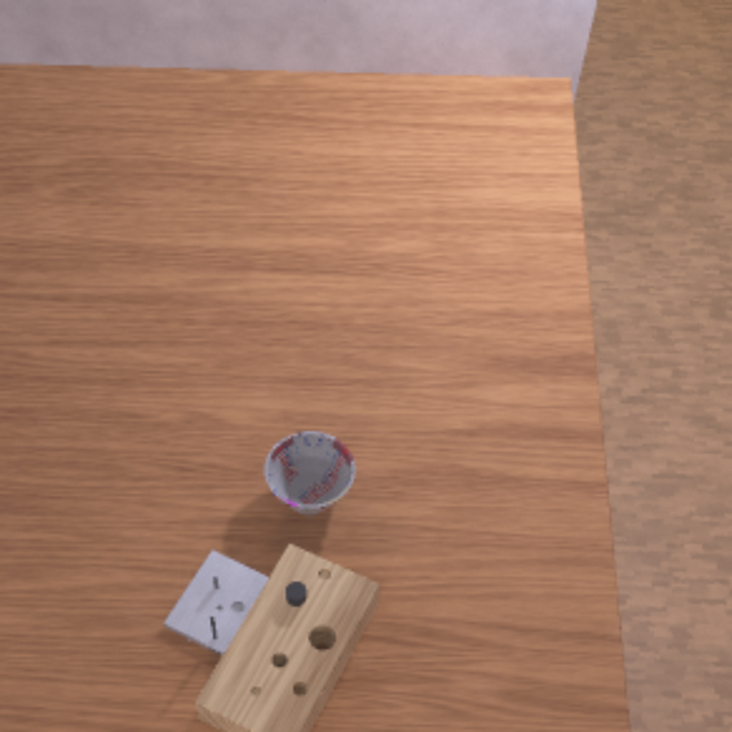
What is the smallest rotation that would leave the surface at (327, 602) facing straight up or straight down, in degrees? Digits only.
0

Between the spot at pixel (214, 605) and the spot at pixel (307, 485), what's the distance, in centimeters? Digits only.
16.0

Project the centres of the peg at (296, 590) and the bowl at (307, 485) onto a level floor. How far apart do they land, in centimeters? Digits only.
13.5

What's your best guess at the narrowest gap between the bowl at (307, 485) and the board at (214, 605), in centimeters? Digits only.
6.9

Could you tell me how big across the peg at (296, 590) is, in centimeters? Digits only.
1.9

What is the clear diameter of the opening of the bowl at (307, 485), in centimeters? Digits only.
8.1

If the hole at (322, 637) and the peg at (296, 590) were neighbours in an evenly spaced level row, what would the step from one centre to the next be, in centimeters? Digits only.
4.6

